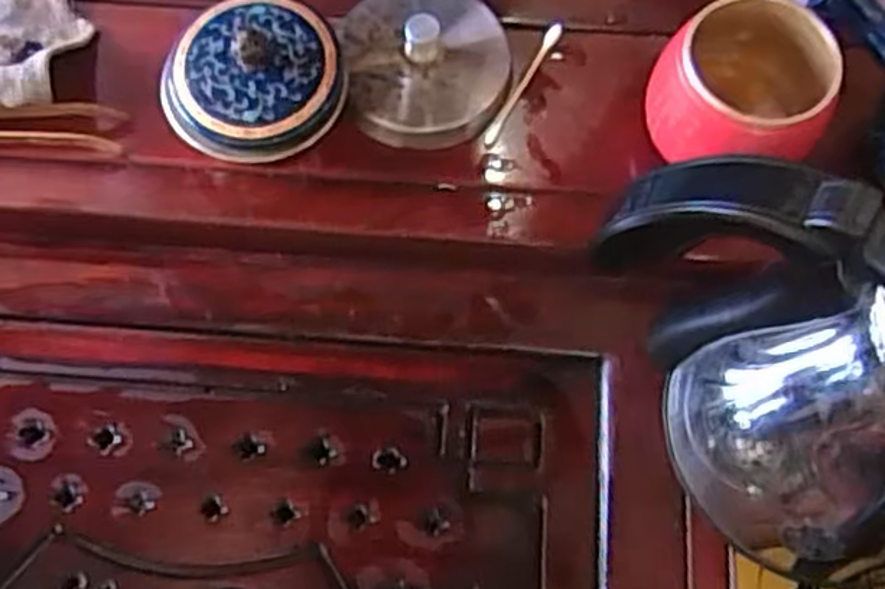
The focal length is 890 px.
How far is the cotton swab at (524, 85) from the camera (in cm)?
41.7
